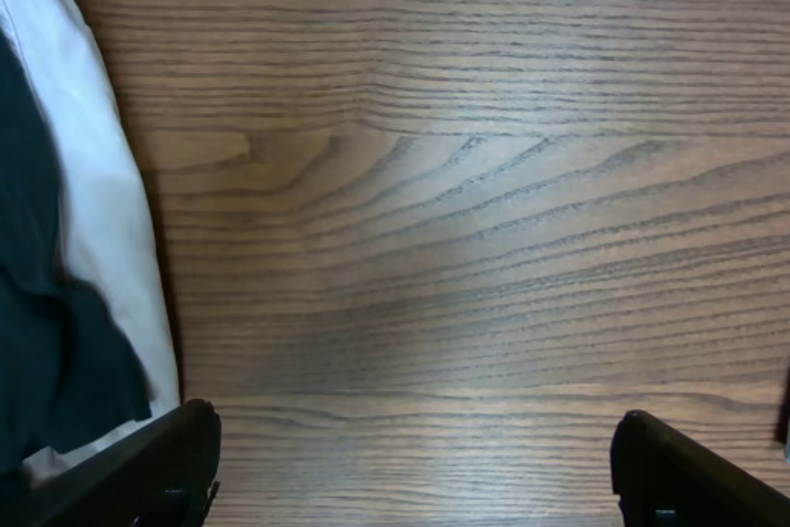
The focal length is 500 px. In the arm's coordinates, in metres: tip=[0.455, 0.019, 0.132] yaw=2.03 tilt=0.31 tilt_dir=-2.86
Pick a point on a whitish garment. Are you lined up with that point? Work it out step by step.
Whitish garment: pixel (107, 231)
Going straight down, the gripper lands at: (401, 281)
Offset right in the image ≈ -0.119 m
Offset up in the image ≈ 0.025 m
Image right, in the arm's axes = (cos(yaw), sin(yaw)) = (cos(2.03), sin(2.03)) = (-0.443, 0.896)
Image up, in the arm's axes = (-sin(yaw), cos(yaw)) = (-0.896, -0.443)
Move = offset right · image right + offset up · image up = -0.119 · (-0.443, 0.896) + 0.025 · (-0.896, -0.443) = (0.030, -0.118) m
Goal = tip + move = (0.455, 0.019) + (0.030, -0.118) = (0.485, -0.099) m
Distance to move = √(0.030² + (-0.118)²) = 0.122 m
Lined up (within 0.02 m)? 0.122 ≥ 0.02, so no
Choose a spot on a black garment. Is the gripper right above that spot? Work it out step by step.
Black garment: pixel (37, 376)
Going straight down, the gripper lands at: (401, 281)
Offset right in the image ≈ -0.142 m
Offset up in the image ≈ -0.030 m
Image right, in the arm's axes = (cos(yaw), sin(yaw)) = (cos(2.03), sin(2.03)) = (-0.443, 0.896)
Image up, in the arm's axes = (-sin(yaw), cos(yaw)) = (-0.896, -0.443)
Move = offset right · image right + offset up · image up = -0.142 · (-0.443, 0.896) + (-0.030) · (-0.896, -0.443) = (0.090, -0.114) m
Goal = tip + move = (0.455, 0.019) + (0.090, -0.114) = (0.545, -0.095) m
Distance to move = √(0.090² + (-0.114)²) = 0.145 m
Lined up (within 0.02 m)? 0.145 ≥ 0.02, so no
